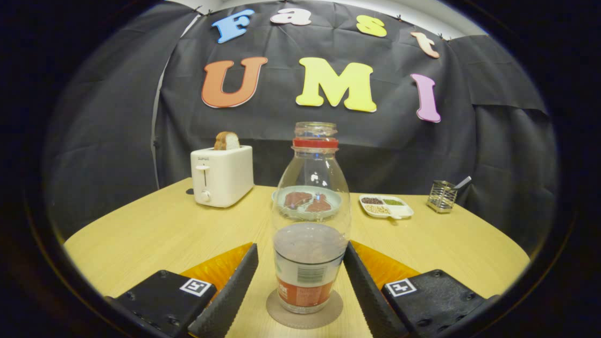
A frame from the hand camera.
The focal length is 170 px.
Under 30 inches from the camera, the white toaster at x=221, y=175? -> Yes
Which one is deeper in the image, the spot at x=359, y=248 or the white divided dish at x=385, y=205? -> The white divided dish at x=385, y=205
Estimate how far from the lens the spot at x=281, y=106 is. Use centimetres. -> 67.3 centimetres
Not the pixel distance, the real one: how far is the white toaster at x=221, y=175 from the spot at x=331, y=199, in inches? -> 14.8 inches
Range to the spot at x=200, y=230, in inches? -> 11.5 inches
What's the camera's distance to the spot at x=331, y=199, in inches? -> 4.1 inches
